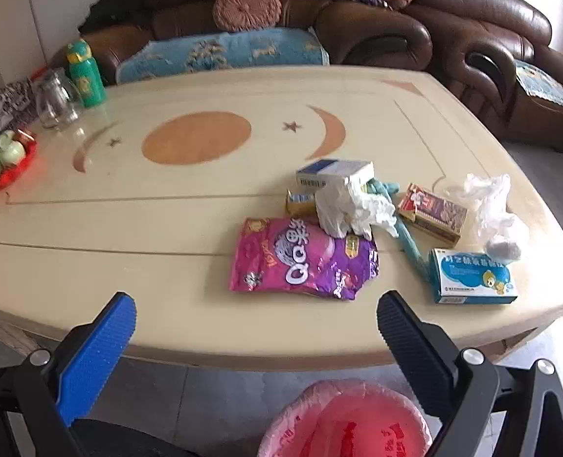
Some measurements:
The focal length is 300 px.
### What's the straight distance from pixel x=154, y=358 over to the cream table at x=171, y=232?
6.4 inches

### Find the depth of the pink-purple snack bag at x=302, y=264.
12.1 inches

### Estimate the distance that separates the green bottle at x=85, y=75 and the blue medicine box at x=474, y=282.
37.1 inches

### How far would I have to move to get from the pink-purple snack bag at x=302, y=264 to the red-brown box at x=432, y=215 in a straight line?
7.1 inches

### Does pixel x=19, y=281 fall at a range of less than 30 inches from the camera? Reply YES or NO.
YES

